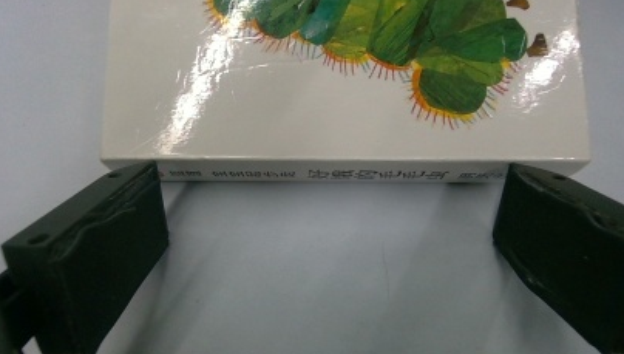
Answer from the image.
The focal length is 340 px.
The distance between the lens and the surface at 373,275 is 9 cm.
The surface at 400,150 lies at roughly 9 cm from the camera.
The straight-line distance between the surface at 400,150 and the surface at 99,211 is 7 cm.
